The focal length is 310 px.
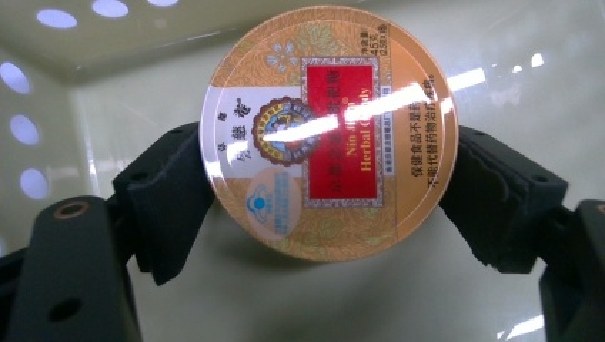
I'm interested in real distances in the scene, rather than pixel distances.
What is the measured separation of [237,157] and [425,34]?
0.261 feet

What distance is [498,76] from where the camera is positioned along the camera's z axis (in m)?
0.11

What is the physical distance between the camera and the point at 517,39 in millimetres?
107

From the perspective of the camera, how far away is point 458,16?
0.11m

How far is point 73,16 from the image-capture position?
3.39 inches

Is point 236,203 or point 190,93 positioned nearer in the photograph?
point 236,203

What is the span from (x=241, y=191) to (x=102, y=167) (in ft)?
0.20

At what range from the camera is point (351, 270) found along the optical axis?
102mm

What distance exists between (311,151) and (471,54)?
0.07 m

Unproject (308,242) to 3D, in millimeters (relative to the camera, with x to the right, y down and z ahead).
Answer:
(1, 17, 74)

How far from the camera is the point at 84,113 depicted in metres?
0.10

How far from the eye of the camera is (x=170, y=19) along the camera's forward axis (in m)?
0.10

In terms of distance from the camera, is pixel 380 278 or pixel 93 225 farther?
pixel 380 278

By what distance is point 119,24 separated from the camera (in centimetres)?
9.3

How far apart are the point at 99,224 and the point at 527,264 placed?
9.3 centimetres

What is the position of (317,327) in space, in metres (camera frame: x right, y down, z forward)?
(0.005, 0.051, 0.101)

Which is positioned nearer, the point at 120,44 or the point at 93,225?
the point at 93,225
